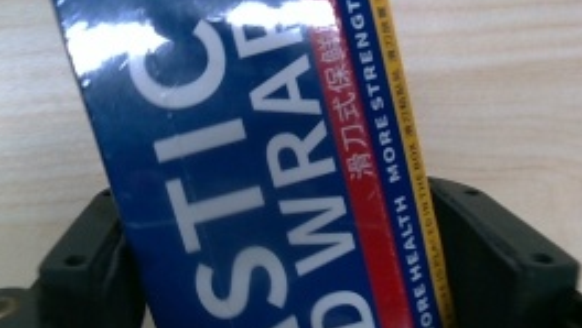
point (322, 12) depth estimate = 0.069 m
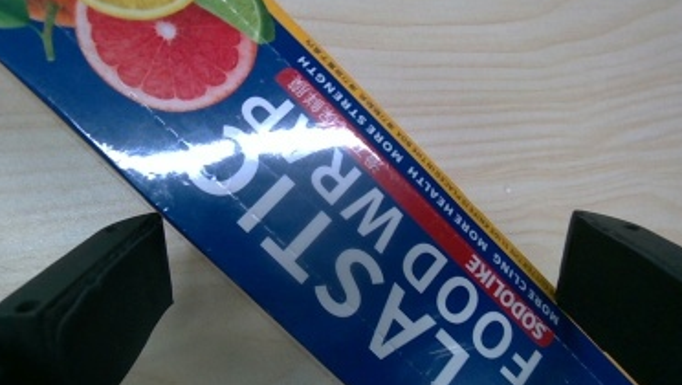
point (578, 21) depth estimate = 0.197 m
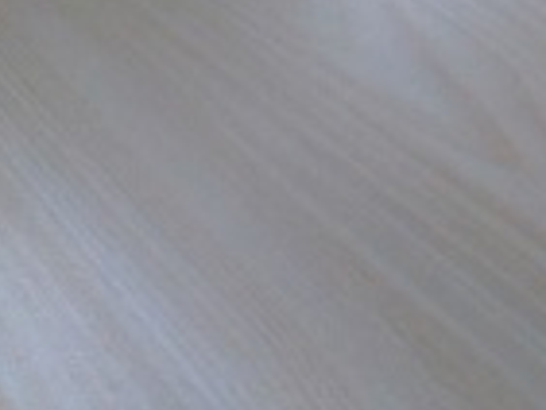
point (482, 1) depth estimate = 0.258 m
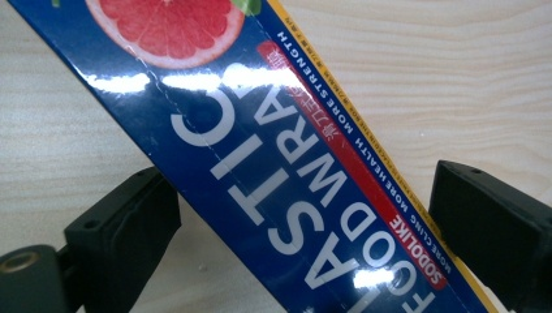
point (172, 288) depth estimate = 0.111 m
